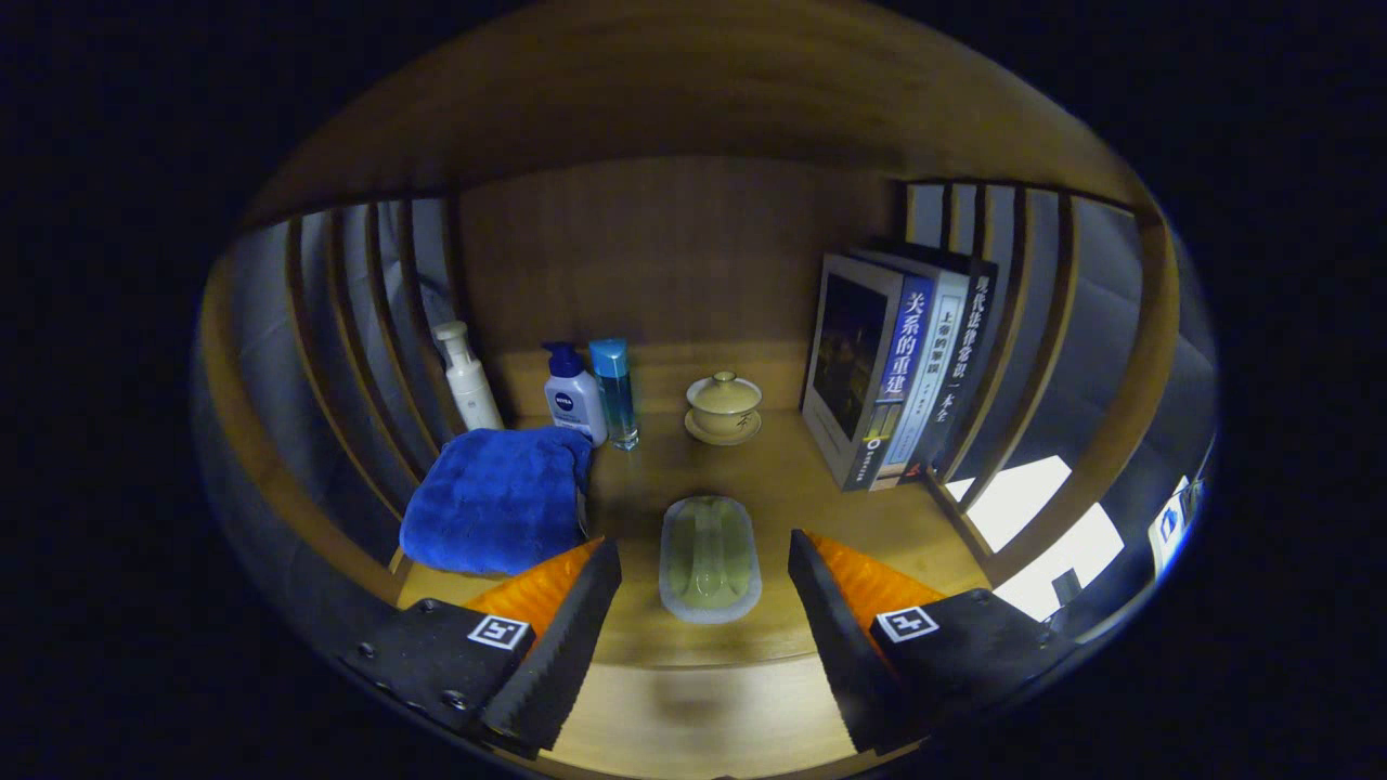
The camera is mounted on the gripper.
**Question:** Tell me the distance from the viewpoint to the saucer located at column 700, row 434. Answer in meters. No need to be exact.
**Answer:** around 0.41 meters

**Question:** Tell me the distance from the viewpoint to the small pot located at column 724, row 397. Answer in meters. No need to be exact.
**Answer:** around 0.39 meters

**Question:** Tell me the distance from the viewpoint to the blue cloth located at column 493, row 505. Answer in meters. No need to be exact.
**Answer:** around 0.25 meters

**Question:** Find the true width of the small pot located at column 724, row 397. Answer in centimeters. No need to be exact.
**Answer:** around 8 centimeters

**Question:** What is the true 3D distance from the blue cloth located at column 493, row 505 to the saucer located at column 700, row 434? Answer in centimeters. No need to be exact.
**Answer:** around 25 centimeters

